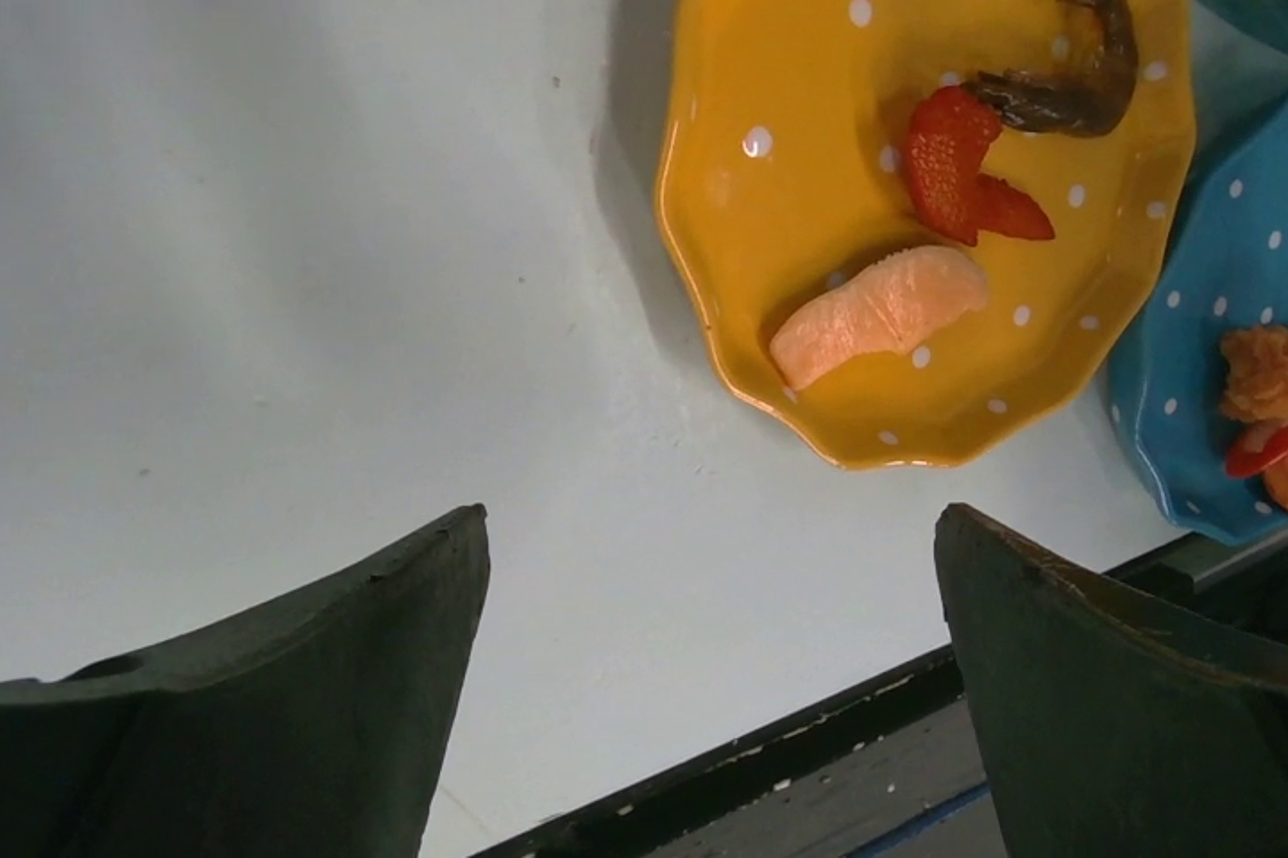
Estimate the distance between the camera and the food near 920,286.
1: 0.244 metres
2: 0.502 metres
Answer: 1: 0.244 metres
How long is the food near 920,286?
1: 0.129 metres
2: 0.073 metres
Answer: 2: 0.073 metres
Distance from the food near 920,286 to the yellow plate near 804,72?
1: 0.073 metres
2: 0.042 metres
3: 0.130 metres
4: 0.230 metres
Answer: 1: 0.073 metres
